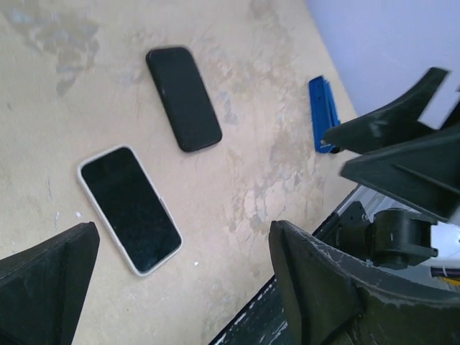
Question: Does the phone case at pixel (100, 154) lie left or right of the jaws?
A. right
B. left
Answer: B. left

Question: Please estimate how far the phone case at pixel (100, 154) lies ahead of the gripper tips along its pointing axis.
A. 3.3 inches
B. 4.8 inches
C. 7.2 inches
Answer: C. 7.2 inches

